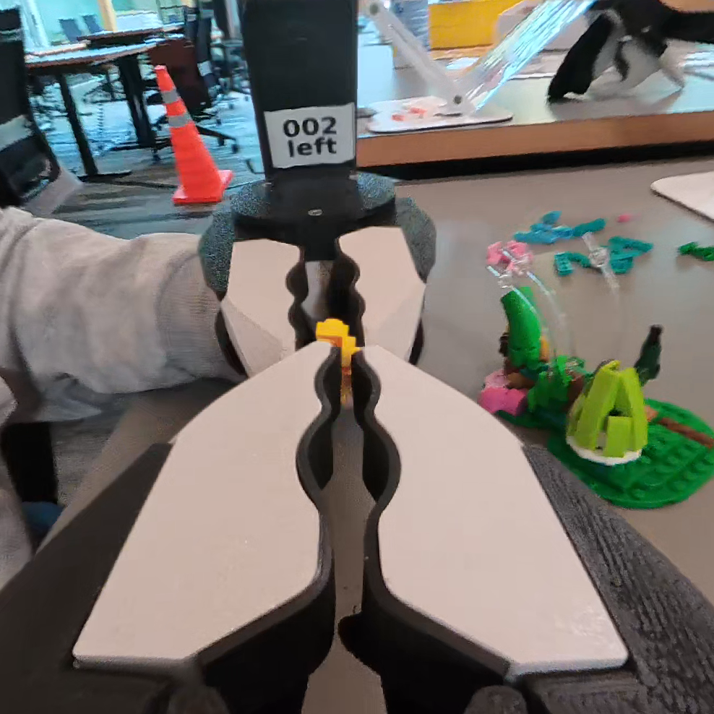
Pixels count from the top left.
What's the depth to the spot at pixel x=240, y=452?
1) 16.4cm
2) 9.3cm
2)

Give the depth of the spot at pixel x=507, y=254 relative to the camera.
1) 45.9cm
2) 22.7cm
1)

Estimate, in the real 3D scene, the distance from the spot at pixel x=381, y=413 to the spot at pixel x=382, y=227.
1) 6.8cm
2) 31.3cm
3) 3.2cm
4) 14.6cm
4)

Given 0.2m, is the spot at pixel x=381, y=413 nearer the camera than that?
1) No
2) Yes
2)

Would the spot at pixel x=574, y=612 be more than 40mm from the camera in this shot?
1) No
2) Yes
2)

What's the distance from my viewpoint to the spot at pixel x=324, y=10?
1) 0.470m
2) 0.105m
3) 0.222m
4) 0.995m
3)

